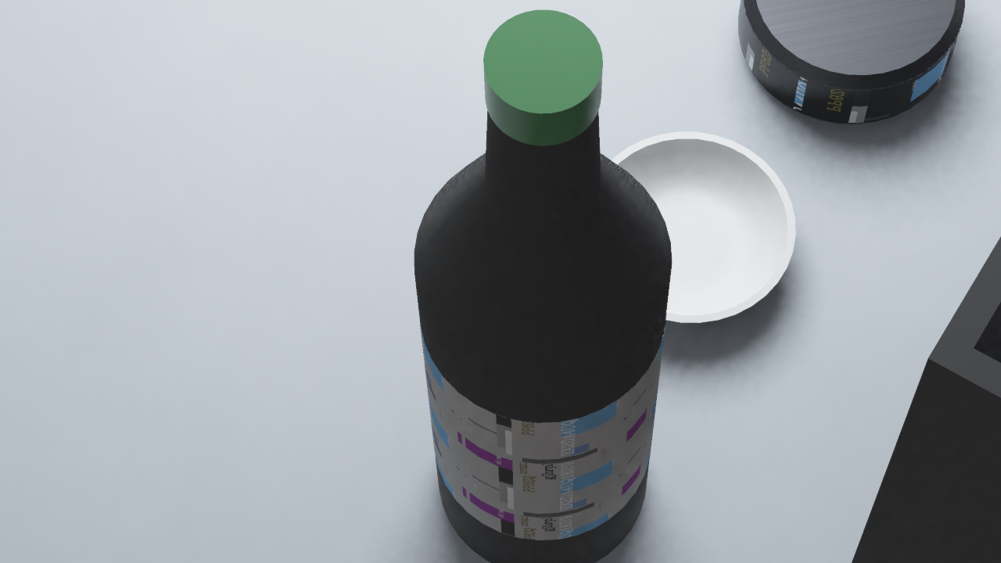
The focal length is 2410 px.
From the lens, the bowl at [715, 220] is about 36.0 inches away.
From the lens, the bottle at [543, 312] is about 26.6 inches away.
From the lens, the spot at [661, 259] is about 27.5 inches away.
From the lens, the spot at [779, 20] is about 36.0 inches away.
